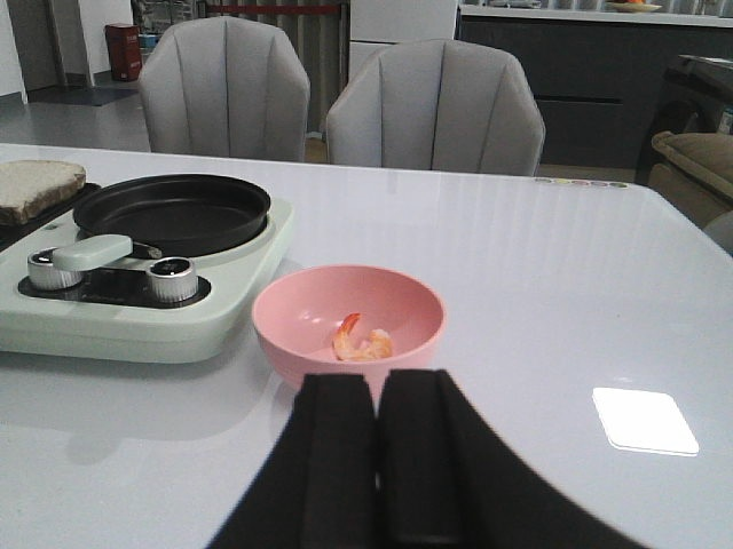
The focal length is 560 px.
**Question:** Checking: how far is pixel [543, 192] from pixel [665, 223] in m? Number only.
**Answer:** 0.164

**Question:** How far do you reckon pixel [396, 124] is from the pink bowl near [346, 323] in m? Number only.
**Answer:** 0.960

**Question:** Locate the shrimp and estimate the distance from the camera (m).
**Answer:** [360, 341], 0.425 m

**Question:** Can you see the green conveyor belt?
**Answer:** No.

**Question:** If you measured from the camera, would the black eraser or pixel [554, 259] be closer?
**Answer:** Not in view.

